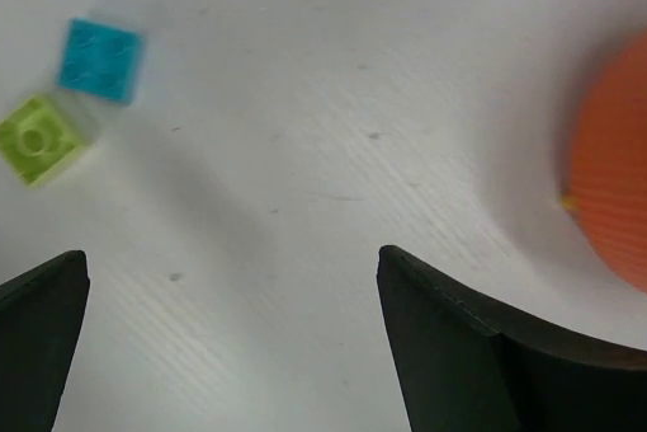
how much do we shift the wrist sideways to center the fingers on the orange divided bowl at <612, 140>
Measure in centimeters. The lateral shift required before the jaws line up with the orange divided bowl at <612, 140> is 16.0 cm to the right.
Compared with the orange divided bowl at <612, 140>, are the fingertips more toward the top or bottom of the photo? The fingertips are nearer the bottom of the photo than the orange divided bowl at <612, 140>.
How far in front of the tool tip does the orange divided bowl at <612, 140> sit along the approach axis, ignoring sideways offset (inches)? Measured along the approach axis, the fingertips are short of the orange divided bowl at <612, 140> by 2.8 in.
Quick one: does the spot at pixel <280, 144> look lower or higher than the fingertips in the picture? The spot at pixel <280, 144> is higher in the picture.
